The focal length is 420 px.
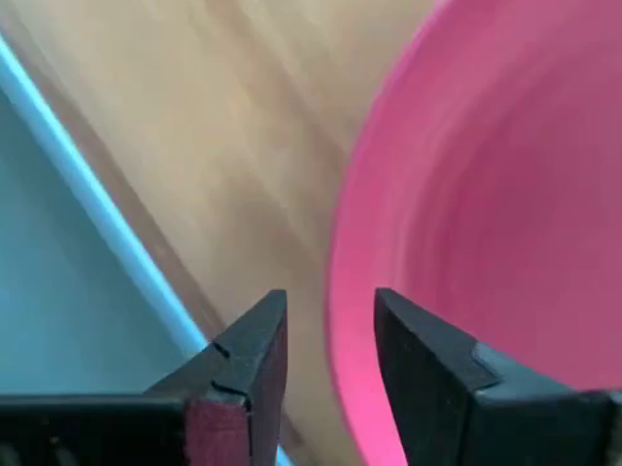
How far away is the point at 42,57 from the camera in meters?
0.157

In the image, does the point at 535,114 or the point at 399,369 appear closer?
the point at 399,369

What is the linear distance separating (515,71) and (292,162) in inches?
3.11

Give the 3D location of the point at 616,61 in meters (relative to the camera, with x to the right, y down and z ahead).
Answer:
(0.097, -0.055, 0.136)

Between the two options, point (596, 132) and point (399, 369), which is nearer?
point (399, 369)

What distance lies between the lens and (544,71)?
0.136 metres

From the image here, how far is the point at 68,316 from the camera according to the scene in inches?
6.78

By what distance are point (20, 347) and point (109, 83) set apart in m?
0.120

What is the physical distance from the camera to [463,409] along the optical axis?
6.3 centimetres

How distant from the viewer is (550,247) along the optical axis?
14.9 centimetres

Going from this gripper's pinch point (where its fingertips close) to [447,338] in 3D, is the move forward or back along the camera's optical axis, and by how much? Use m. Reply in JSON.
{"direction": "back", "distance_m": 0.032}

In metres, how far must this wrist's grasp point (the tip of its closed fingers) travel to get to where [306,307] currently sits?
0.058

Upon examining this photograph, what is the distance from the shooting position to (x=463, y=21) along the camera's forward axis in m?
0.121

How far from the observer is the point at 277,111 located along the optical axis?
0.154m

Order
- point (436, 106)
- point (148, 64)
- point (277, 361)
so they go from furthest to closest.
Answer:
point (148, 64), point (436, 106), point (277, 361)

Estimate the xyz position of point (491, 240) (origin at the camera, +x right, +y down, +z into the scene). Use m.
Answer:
(0.063, 0.002, 0.150)

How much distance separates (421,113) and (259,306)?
0.260 ft

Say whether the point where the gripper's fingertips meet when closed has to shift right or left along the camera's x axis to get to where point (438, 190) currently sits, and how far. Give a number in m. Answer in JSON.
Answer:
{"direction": "right", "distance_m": 0.037}

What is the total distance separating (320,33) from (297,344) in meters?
0.118

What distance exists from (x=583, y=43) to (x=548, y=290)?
0.082 metres

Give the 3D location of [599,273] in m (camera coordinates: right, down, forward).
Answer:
(0.101, 0.014, 0.149)

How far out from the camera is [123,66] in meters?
0.156

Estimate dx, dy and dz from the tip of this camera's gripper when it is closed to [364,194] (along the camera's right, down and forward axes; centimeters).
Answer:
(1.0, -3.0, 2.0)

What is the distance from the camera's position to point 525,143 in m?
0.143

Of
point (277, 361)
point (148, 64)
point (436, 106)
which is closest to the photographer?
point (277, 361)

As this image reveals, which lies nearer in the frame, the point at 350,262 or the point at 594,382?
the point at 350,262

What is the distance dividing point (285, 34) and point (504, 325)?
13.1 cm
